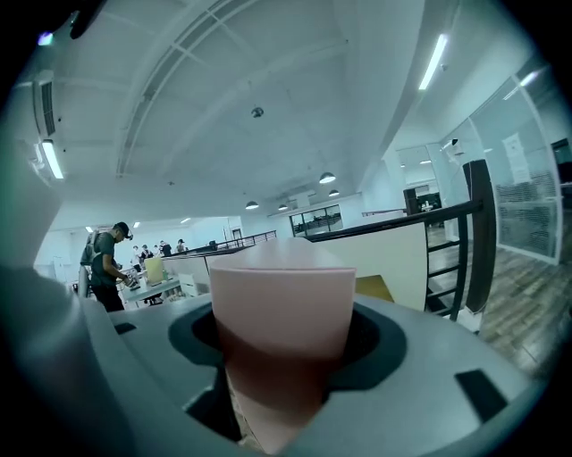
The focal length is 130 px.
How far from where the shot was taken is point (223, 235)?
6.224m

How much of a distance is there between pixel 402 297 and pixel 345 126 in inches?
160.35

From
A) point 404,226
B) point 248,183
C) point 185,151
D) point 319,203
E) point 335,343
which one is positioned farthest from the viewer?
point 319,203

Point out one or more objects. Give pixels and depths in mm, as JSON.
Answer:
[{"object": "folder", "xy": [281, 303], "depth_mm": 72}]

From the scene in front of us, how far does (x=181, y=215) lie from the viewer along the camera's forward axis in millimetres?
4204

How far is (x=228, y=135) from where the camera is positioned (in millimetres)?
2731

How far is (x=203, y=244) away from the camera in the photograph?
20.579 ft

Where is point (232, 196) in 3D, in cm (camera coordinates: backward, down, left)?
(-574.4, -131.6, 240.1)

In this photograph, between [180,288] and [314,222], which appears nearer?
[180,288]

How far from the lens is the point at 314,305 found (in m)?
0.072

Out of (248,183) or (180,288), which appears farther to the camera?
(248,183)

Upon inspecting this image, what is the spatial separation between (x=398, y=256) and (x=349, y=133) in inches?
163.04

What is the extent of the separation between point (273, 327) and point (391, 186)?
3.729m

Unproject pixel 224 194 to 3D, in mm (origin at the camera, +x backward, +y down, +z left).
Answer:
(-5374, -1364, 2622)

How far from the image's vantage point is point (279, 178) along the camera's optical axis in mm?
5582

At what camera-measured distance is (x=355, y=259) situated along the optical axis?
0.713 meters

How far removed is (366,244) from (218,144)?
3.818 m

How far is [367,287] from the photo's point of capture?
0.585 m
